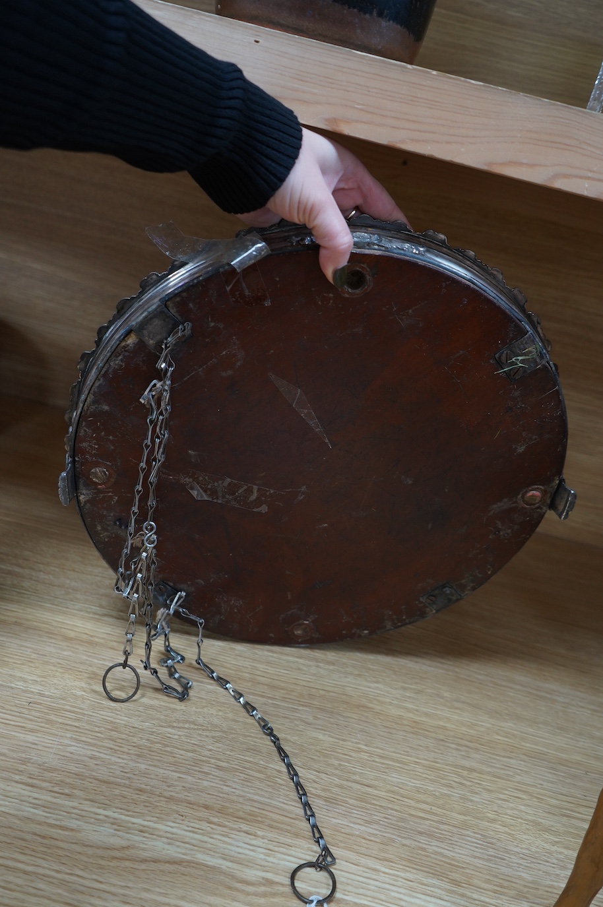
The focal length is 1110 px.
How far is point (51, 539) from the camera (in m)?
0.860
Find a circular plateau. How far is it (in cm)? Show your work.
Pixel: (326, 433)
Opposite edges: (76, 466), (562, 404)
Size in pixels = √((562 - 76)² + (466 - 404)²) = 490 px
Physical size ≈ 32.0 cm
Depth = focal length · physical size / size in pixels = 1110 · 32.0 / 490 = 72.5 cm
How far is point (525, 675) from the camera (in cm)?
83.7
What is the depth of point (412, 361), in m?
0.705
